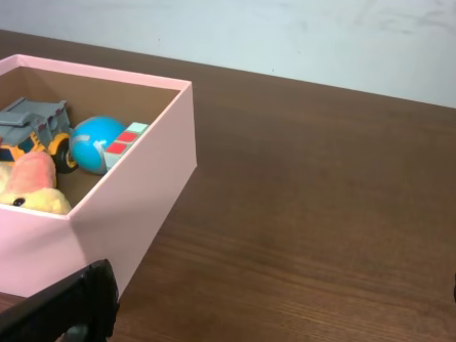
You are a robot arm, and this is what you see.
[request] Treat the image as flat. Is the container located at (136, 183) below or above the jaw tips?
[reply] above
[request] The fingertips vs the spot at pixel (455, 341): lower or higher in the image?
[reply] higher
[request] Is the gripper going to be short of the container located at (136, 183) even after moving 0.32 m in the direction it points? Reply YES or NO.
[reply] NO
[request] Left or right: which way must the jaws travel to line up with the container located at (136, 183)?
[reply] left
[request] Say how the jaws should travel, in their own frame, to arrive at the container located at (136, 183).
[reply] left: 0.106 m, down: 0.050 m, forward: 0.145 m
